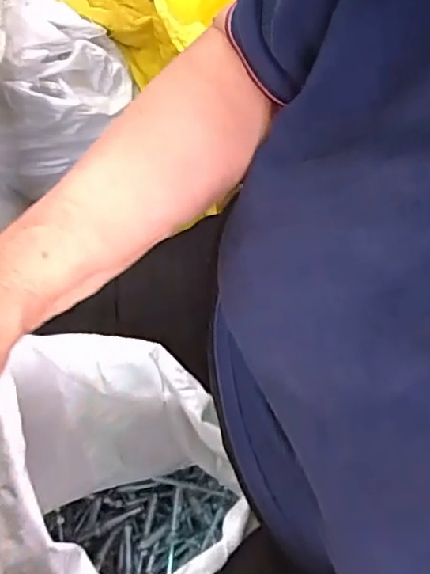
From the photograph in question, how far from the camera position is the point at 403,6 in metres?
0.200

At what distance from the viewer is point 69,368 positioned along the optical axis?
1.811 ft

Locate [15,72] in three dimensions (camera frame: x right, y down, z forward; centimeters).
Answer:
(-26.3, -28.2, 69.5)

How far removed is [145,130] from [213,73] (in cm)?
5.4

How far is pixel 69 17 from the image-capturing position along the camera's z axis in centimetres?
75.8

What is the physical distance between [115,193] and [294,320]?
4.38 inches

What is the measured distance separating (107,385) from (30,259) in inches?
12.07

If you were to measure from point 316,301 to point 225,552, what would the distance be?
29.7 cm

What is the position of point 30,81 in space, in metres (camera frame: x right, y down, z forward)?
(-0.245, -0.273, 0.704)

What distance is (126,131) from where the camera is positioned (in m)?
0.306

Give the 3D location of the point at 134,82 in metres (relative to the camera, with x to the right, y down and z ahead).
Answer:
(-0.128, -0.324, 0.838)

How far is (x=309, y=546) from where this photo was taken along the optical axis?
0.369 meters

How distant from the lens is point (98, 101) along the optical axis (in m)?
0.753

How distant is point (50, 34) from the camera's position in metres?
0.733

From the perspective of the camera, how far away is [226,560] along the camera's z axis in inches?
19.13

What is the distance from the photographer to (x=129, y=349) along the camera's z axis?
557mm
